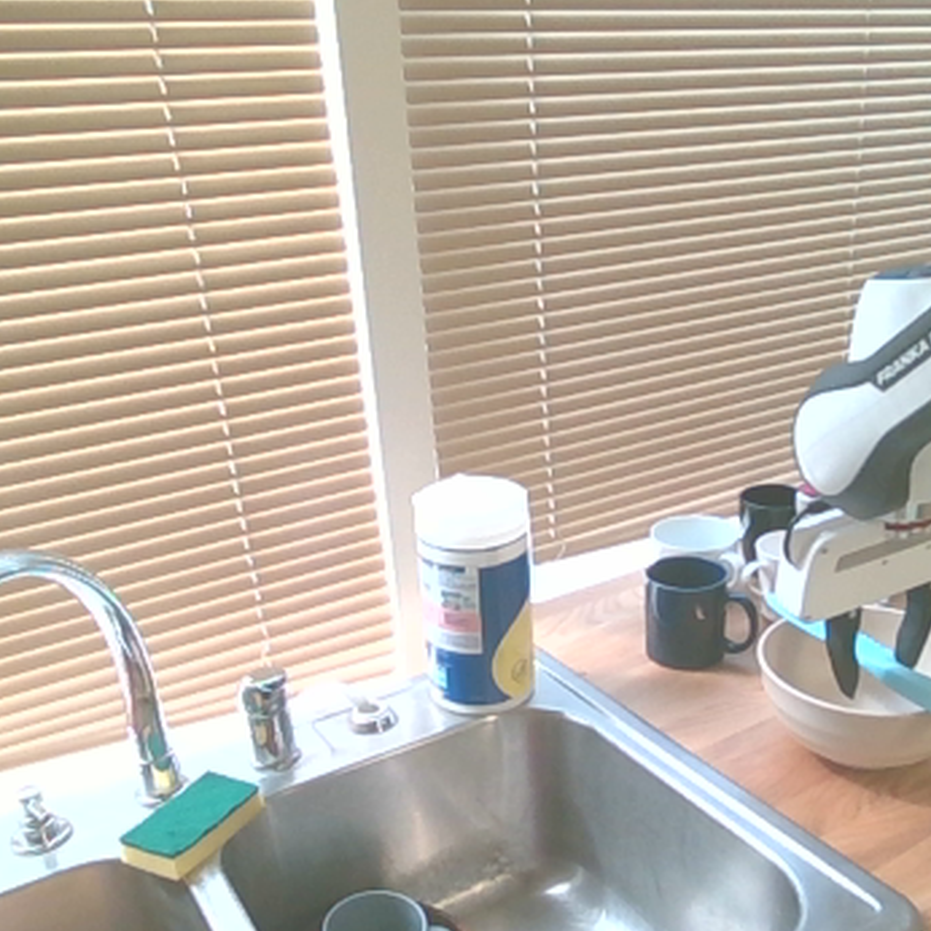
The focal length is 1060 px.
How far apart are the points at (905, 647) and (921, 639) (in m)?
0.024
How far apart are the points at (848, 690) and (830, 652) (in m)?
0.036
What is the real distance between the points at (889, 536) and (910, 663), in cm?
15.4
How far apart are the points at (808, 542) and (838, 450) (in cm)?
15.1
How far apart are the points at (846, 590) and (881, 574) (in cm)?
3.4
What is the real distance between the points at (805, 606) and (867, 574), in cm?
5.8
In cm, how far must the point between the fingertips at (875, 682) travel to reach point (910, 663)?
3.5
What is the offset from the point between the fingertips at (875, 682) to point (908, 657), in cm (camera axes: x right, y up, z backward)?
3.0, 2.0, -0.6
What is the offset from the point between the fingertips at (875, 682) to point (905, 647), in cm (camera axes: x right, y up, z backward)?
2.7, 2.9, -0.6
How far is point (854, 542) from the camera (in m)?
0.788
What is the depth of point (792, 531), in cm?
77.7
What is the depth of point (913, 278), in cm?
70.4
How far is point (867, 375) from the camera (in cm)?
61.2
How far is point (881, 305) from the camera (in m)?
0.714
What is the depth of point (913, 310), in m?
0.703
